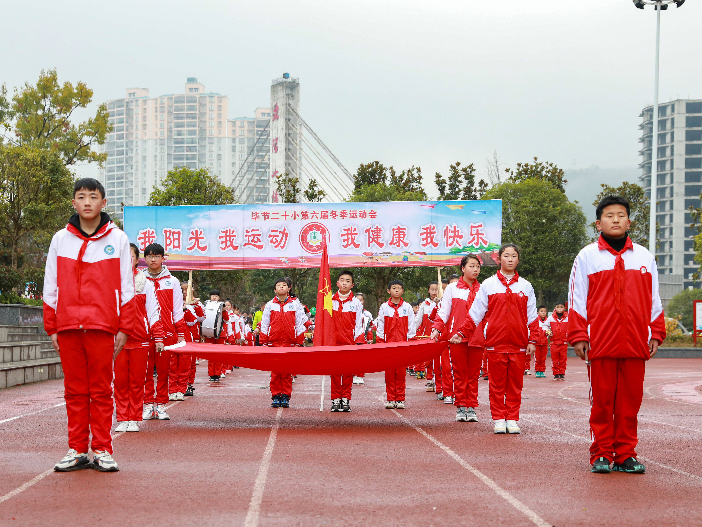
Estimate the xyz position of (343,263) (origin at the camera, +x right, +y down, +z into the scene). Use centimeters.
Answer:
(-22, 0, 2205)

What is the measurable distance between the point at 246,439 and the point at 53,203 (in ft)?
71.9

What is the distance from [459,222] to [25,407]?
1432cm

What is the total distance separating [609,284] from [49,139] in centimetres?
4348

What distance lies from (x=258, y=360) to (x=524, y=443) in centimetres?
303

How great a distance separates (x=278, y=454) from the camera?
6.43m

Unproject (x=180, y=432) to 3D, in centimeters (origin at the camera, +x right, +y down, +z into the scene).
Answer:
(-181, 179, 790)

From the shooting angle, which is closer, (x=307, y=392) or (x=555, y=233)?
(x=307, y=392)

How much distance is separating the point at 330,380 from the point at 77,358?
7.21 metres

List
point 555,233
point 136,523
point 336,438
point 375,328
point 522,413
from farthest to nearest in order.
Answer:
point 555,233, point 375,328, point 522,413, point 336,438, point 136,523

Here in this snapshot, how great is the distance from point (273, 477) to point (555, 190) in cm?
3989

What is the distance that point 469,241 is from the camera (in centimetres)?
2216

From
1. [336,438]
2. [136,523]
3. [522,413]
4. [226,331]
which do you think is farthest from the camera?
[226,331]

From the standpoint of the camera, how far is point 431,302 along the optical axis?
48.2 feet

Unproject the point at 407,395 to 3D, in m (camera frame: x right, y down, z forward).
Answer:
(1.03, 2.41, 13.69)

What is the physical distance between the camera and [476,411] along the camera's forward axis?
10531 millimetres

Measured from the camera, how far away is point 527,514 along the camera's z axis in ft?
14.4

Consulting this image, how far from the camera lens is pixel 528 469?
5.83 meters

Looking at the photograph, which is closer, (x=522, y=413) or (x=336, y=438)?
(x=336, y=438)

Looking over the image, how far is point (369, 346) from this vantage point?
8.53 metres

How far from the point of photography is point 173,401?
38.7ft

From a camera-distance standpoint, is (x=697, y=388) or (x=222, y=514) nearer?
(x=222, y=514)

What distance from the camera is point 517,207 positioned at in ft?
138
